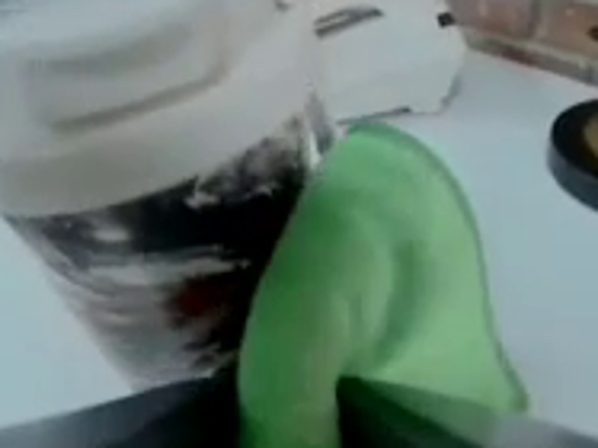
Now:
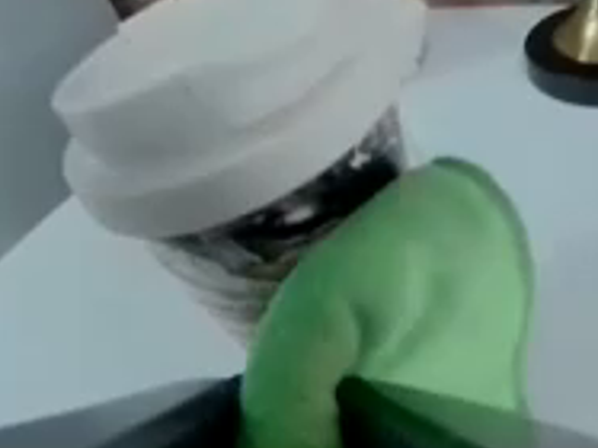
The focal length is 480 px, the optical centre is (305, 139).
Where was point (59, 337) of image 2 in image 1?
[1, 250]
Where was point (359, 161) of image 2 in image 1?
moved
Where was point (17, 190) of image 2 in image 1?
hidden
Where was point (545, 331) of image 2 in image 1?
hidden
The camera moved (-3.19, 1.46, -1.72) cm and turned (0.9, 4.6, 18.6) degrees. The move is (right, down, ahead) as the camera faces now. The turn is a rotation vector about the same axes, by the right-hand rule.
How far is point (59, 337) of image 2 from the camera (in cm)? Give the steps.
In image 1: (1, 250)
Lens distortion: too large to triangulate
Depth ≈ 32.5 cm
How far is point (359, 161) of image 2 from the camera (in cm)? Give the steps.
In image 1: it moved, so can't triangulate
Depth ≈ 11.5 cm
